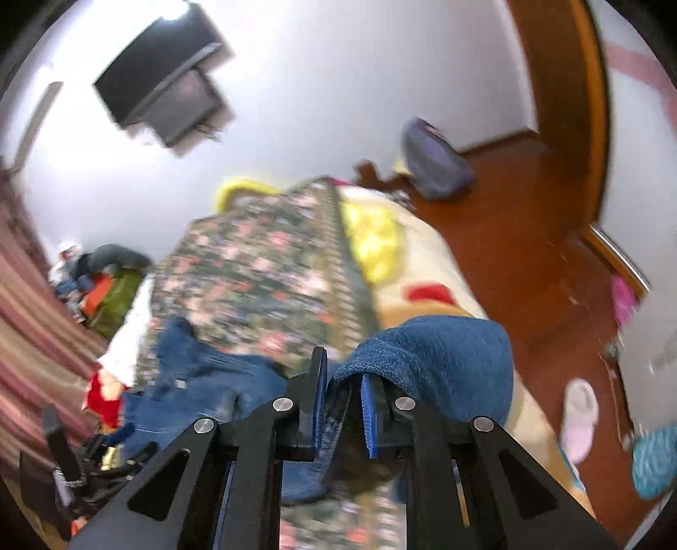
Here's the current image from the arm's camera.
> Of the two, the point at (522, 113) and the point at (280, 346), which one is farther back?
point at (522, 113)
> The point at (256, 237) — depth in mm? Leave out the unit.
649
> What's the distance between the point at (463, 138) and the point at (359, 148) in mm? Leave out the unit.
710
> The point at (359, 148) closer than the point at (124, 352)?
No
